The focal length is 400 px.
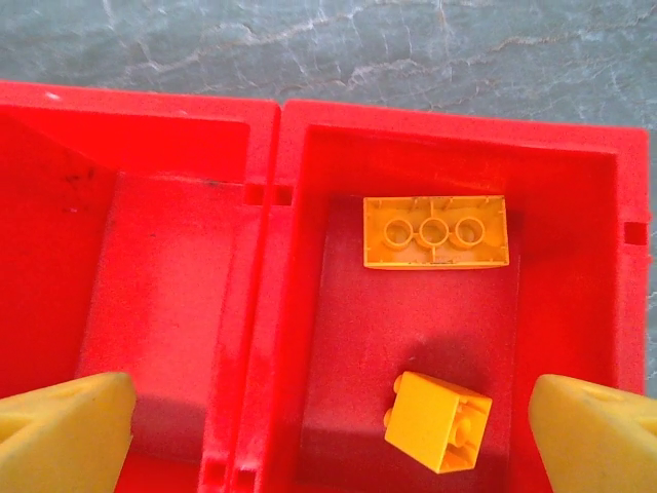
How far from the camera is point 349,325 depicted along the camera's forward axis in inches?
7.82

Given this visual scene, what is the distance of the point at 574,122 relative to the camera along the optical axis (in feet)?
0.684

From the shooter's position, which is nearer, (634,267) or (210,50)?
(634,267)

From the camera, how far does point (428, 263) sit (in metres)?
0.176

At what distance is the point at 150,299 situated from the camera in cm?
21.1

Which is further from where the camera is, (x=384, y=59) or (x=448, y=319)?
(x=384, y=59)

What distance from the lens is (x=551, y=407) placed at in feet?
0.281

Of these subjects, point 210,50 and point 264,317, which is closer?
point 264,317

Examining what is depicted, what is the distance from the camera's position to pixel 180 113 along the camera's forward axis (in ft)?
0.464

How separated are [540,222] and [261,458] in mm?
142

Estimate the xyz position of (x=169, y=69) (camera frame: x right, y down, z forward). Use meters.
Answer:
(-0.095, -0.102, 0.234)

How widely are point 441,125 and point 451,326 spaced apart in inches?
4.05

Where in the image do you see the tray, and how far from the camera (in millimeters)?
(452,139), 133 millimeters

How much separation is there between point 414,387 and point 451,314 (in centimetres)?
4.2

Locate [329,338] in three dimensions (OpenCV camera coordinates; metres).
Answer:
(-0.002, 0.047, 0.198)

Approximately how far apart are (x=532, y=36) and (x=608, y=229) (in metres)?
0.143

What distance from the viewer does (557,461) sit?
3.31 inches

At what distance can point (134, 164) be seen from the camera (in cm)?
20.4
